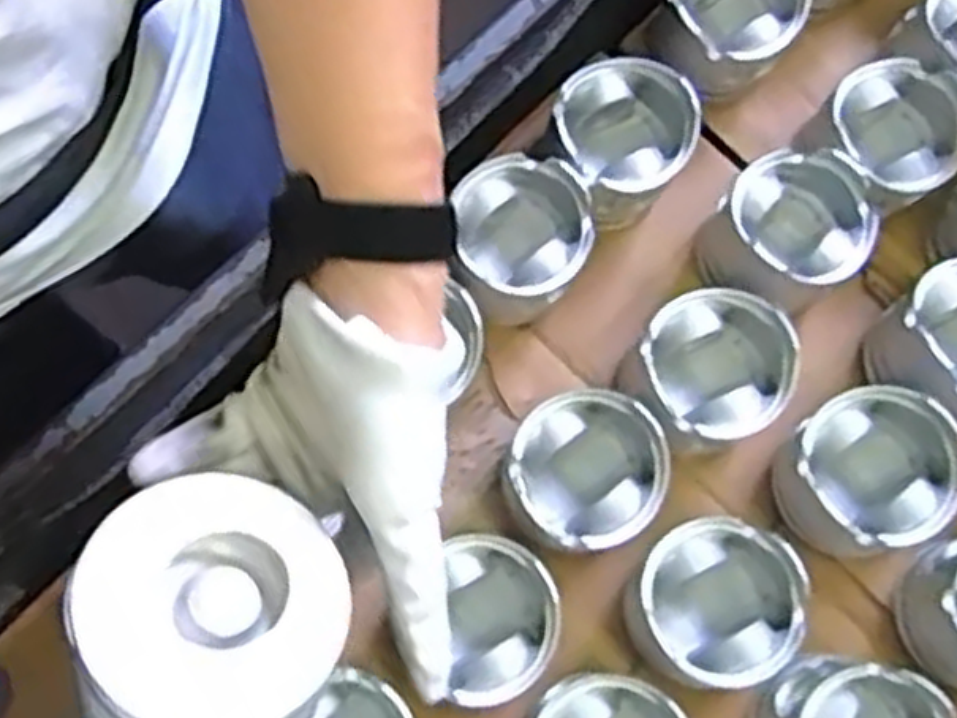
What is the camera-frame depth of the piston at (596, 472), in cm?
69.0
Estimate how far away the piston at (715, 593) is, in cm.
67.7
